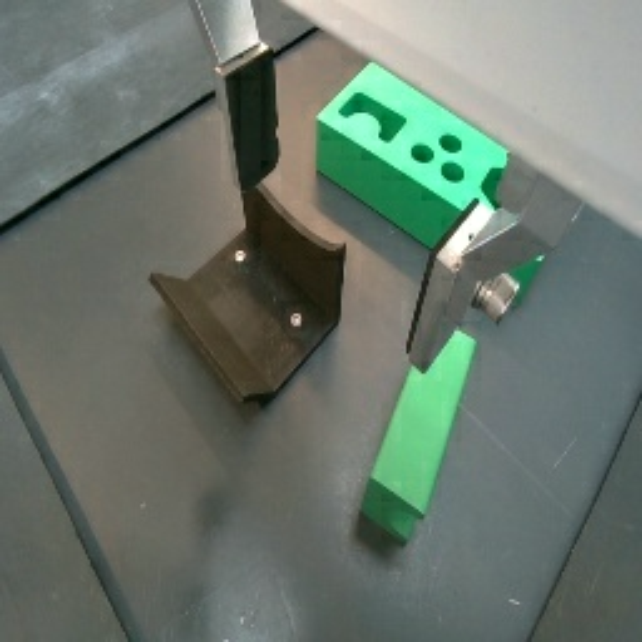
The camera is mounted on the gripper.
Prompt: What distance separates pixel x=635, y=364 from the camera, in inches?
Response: Approximately 12.9 inches

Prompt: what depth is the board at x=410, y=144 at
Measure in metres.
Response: Approximately 0.372 metres

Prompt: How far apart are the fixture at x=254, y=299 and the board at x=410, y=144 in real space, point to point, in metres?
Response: Approximately 0.185 metres

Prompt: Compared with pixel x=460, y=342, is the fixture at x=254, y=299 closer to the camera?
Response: No

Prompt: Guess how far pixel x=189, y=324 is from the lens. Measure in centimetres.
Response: Approximately 29.8 centimetres

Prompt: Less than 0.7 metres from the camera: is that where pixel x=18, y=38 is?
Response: Yes

